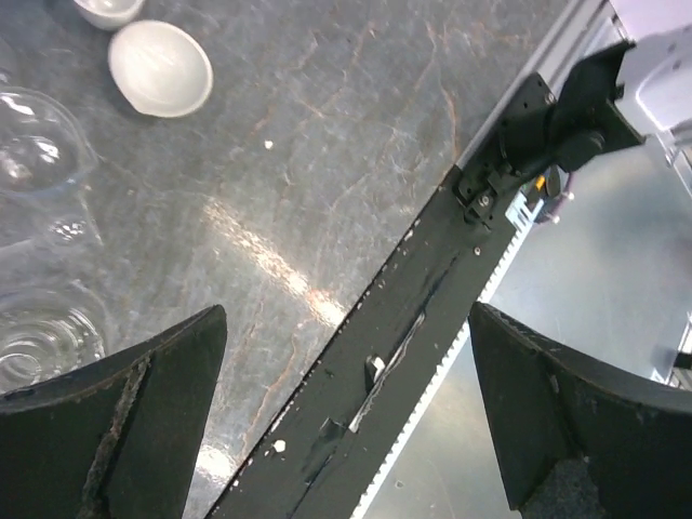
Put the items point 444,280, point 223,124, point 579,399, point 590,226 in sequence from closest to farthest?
point 579,399
point 223,124
point 444,280
point 590,226

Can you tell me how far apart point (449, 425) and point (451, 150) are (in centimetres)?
28.6

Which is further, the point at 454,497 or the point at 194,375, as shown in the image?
the point at 454,497

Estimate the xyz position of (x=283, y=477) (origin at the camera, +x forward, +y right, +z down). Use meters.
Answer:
(0.351, -0.057, 0.180)

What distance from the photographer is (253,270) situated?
1.128 ft

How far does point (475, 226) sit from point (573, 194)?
180 mm

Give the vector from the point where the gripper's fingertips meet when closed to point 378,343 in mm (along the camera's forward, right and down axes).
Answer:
(249, 27, 59)

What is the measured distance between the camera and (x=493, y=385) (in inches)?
4.90

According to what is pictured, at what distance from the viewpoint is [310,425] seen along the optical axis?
0.36 m

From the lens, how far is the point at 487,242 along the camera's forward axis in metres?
0.47

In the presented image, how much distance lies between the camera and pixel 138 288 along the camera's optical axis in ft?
1.00

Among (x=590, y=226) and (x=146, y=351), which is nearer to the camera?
(x=146, y=351)

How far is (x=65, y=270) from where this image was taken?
0.925 feet

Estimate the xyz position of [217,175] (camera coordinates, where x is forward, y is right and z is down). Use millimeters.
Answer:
(331, -105, -67)

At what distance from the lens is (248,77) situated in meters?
0.34

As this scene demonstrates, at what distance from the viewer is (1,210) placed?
26.6cm

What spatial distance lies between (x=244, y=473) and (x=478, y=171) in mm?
363

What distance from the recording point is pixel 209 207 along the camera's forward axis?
0.33 metres

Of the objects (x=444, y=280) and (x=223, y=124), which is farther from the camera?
(x=444, y=280)

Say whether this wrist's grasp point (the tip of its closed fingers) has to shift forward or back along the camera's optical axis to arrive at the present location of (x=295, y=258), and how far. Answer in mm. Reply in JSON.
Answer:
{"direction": "forward", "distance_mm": 212}

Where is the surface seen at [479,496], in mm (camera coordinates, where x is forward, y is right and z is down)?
(455, 138, 255)

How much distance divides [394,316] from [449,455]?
163mm

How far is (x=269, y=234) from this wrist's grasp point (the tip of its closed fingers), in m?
0.22

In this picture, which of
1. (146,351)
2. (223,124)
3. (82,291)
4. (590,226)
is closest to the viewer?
(146,351)

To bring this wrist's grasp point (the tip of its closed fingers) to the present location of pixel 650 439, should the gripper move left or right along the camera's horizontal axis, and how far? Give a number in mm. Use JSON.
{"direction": "right", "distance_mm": 44}

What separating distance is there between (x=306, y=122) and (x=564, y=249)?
363 millimetres

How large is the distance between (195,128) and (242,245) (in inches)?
3.82
